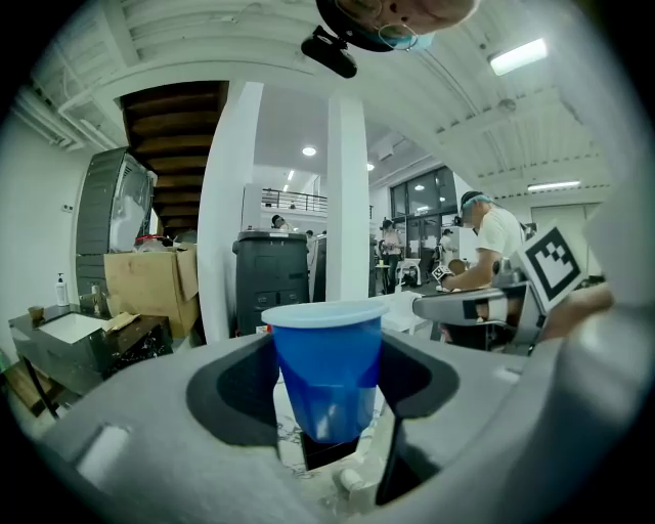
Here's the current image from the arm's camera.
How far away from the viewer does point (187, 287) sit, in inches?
25.1 in
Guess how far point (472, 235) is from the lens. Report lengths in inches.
114.6 in
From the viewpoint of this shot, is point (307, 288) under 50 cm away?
no
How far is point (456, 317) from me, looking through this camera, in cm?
12.9 cm
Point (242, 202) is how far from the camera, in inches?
70.2 in
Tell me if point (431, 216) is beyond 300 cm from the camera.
yes
